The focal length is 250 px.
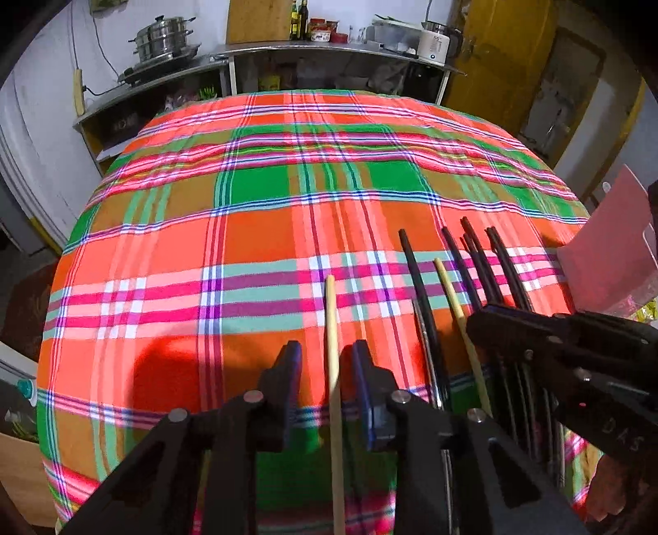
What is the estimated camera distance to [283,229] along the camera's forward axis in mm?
159

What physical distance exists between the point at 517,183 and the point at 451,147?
10.2 cm

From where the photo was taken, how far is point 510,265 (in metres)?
0.165

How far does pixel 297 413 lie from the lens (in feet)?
0.354

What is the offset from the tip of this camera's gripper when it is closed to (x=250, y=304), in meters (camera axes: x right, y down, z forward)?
(-0.040, -0.023, 0.002)

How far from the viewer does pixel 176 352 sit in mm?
115

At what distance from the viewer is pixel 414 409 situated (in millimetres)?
71

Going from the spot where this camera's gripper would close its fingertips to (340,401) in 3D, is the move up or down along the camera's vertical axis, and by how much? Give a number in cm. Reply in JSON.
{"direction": "down", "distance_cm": 2.1}

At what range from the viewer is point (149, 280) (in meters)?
0.134

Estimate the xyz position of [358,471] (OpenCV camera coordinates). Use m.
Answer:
(0.016, 0.090, 0.096)

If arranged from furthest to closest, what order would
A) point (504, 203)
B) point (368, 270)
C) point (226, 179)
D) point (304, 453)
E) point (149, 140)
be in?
1. point (149, 140)
2. point (504, 203)
3. point (226, 179)
4. point (368, 270)
5. point (304, 453)

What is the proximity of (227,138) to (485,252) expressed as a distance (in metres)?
0.265

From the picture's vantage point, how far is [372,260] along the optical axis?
15.3 centimetres

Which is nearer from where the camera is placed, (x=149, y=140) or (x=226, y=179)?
(x=226, y=179)

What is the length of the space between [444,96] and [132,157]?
4.946ft

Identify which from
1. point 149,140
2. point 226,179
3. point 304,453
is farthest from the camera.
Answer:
point 149,140

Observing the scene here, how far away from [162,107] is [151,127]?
0.812 m

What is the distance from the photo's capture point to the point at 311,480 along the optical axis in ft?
0.303

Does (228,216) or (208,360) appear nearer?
(208,360)

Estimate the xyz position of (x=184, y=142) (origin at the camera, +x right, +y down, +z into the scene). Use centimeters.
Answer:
(-15.8, -15.8, 22.1)

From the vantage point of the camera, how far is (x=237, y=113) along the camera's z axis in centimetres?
27.4

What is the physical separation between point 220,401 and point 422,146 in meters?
0.283

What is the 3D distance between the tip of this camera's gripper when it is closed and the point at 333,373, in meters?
0.017

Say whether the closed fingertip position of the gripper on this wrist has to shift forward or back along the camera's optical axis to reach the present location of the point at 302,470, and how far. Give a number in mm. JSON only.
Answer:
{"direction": "back", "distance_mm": 36}

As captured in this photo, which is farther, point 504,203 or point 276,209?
point 504,203

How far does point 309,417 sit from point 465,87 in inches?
64.08

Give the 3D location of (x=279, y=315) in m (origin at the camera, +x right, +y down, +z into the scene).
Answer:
(-0.024, 0.017, 0.131)
